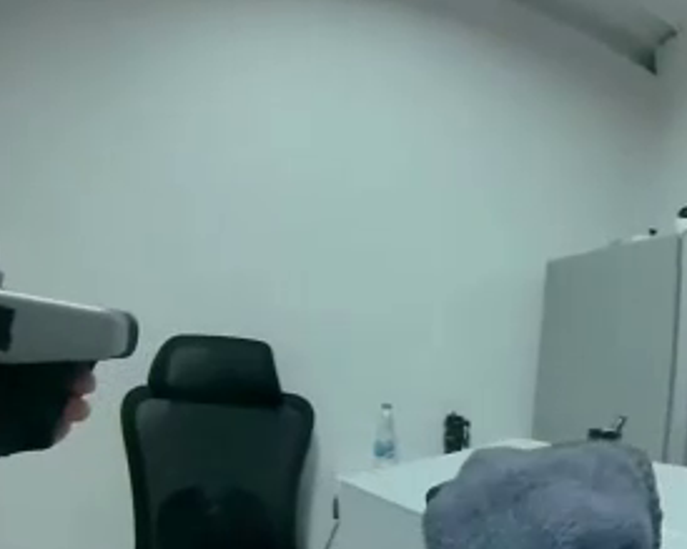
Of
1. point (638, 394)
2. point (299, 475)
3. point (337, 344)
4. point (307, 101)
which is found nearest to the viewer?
point (638, 394)

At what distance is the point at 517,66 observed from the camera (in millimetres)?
1398

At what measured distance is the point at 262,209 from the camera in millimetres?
1243

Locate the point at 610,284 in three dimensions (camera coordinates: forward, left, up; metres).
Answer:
(0.844, -0.690, 0.009)

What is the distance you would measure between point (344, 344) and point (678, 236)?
96.4cm

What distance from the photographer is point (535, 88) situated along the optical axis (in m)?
1.38

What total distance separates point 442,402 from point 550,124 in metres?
1.15

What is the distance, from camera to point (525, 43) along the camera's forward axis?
1.43 m

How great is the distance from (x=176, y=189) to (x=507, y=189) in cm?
106.6

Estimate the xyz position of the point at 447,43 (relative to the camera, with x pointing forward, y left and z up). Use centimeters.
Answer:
(139.3, -32.0, 89.4)

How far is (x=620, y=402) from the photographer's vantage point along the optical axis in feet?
2.35

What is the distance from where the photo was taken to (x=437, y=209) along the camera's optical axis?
4.139 ft

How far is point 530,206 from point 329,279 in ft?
2.45

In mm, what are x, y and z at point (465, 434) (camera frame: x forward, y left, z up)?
(1061, -353, -492)

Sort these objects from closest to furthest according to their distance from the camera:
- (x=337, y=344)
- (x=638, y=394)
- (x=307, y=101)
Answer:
1. (x=638, y=394)
2. (x=337, y=344)
3. (x=307, y=101)

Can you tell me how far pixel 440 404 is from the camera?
1.13 metres

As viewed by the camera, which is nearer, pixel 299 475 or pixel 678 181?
pixel 299 475

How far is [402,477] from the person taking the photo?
1.014 feet

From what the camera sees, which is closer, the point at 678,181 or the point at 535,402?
the point at 535,402

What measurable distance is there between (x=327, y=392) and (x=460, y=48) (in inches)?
52.14

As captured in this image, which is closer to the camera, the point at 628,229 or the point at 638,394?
the point at 638,394

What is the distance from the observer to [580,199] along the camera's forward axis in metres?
1.30

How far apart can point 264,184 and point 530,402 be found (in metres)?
1.12
